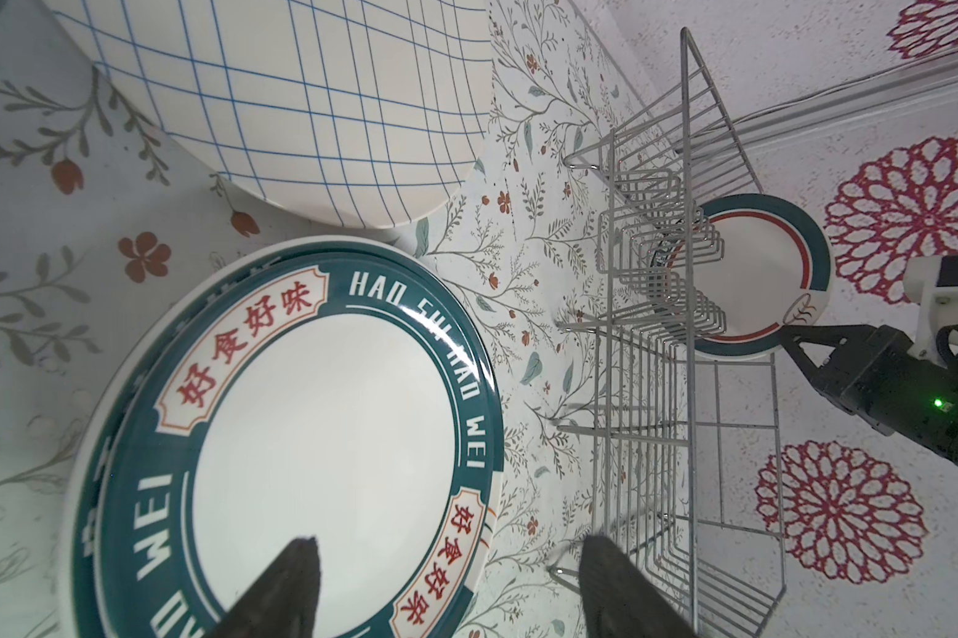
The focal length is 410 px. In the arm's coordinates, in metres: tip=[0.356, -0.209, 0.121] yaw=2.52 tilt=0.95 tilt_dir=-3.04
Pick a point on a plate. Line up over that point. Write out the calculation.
Plate: at (310, 71)
Where the gripper would land: (264, 475)
Error right in the picture ≈ 0.013 m
Error up in the picture ≈ 0.172 m
Picture right, in the arm's axes = (cos(yaw), sin(yaw)) = (cos(2.52), sin(2.52)) = (-0.813, 0.582)
Picture up, in the arm's axes = (-sin(yaw), cos(yaw)) = (-0.582, -0.813)
Move = error right × picture right + error up × picture up = 0.013 × (-0.813, 0.582) + 0.172 × (-0.582, -0.813) = (-0.111, -0.132) m
New position = tip + move = (0.356, -0.209) + (-0.111, -0.132) = (0.245, -0.341) m
Distance to move = √((-0.111)² + (-0.132)²) = 0.172 m
Lined up before moving (within 0.02 m)? 0.172 ≥ 0.02, so no
